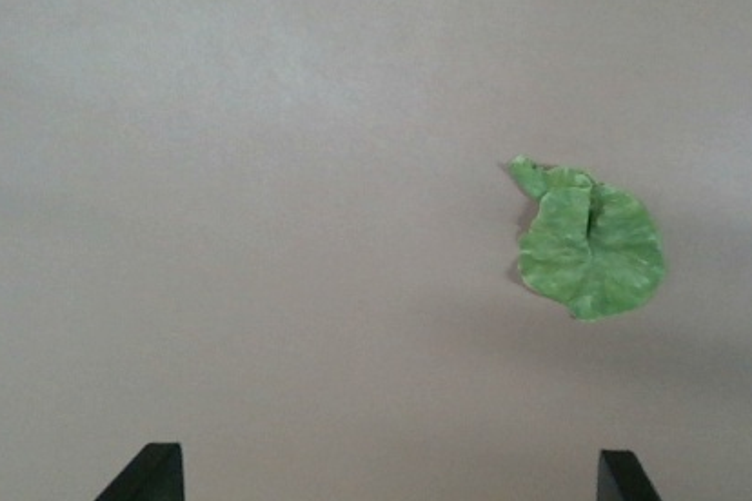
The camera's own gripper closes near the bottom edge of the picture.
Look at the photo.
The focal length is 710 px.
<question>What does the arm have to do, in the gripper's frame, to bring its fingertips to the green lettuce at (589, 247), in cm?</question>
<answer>12.8 cm right, 0.6 cm up and 38.5 cm forward from the fingertips.</answer>
